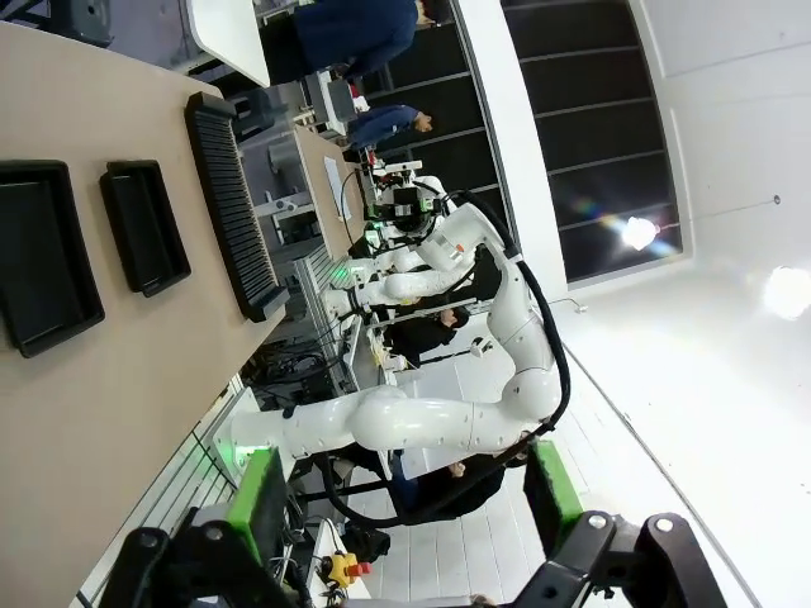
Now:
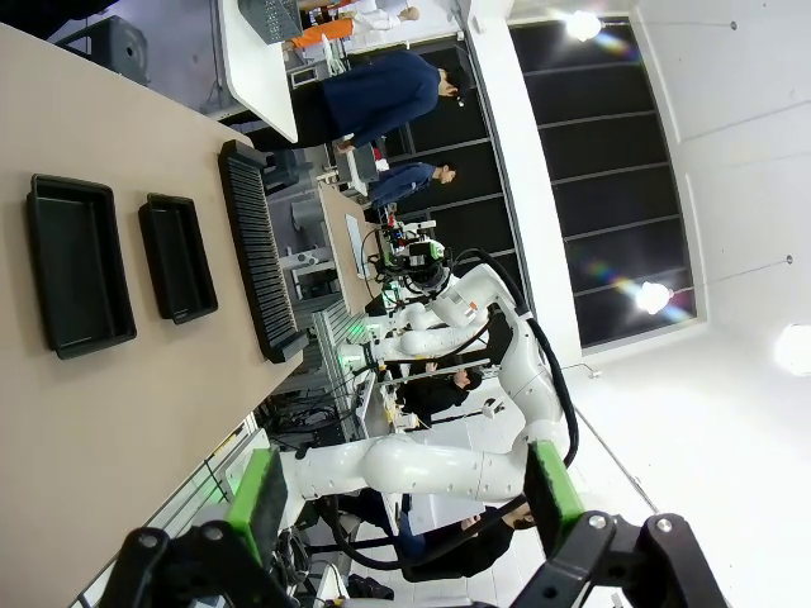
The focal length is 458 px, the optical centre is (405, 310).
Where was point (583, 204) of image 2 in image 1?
[567, 138]
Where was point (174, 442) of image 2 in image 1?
[155, 422]
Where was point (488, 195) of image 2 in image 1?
[470, 129]
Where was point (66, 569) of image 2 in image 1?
[58, 575]
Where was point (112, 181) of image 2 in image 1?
[67, 155]
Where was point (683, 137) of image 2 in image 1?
[668, 73]
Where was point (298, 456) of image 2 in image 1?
[286, 415]
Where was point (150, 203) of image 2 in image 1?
[110, 171]
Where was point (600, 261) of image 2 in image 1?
[585, 196]
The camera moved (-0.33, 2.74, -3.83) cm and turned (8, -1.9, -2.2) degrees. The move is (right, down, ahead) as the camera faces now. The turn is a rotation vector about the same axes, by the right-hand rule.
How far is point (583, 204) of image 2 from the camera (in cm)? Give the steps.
Same point in image 1: (567, 138)
Lens distortion: too large to triangulate
Depth by eye ≈ 559.9 cm
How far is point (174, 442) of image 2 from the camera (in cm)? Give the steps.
Same point in image 1: (155, 422)
Lens distortion: too large to triangulate
Depth by eye ≈ 54.9 cm
